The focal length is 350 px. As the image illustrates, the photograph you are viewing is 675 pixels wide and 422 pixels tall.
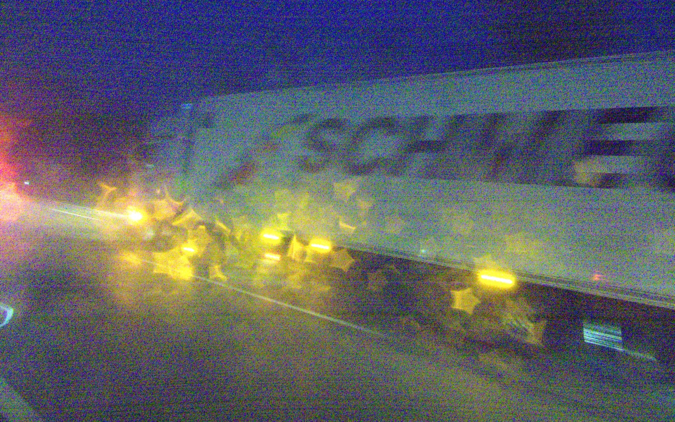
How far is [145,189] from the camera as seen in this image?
31.8 feet

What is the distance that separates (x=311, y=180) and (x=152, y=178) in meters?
5.54

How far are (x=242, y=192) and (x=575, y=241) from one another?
245 inches

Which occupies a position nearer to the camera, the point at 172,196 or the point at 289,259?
the point at 289,259

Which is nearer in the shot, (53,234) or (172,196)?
(172,196)

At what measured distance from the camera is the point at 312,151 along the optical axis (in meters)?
6.85

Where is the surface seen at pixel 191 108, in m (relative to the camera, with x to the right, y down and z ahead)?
(-3.79, -2.78, 8.93)

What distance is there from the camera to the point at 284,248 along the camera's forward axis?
6875mm

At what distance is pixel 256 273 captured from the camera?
23.7 ft

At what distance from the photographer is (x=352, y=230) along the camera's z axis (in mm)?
6199

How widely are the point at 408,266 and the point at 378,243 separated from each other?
0.65m

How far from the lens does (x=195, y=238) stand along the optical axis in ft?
28.7

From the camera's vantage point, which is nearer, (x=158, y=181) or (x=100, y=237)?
(x=158, y=181)

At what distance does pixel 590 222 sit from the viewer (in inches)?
178

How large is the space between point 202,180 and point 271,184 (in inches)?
101

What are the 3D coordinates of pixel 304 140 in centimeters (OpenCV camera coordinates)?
(-69, -154, 694)

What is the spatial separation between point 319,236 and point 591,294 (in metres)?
4.22

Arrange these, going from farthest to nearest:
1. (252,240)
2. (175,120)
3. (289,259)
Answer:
(175,120)
(252,240)
(289,259)

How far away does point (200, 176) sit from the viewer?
863 cm

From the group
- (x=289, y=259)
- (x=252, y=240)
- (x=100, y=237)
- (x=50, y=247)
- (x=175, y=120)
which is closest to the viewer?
(x=289, y=259)

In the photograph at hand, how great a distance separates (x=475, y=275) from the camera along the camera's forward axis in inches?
201

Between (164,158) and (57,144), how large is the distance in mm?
70167

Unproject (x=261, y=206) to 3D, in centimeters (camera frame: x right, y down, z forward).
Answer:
(-166, -28, 742)
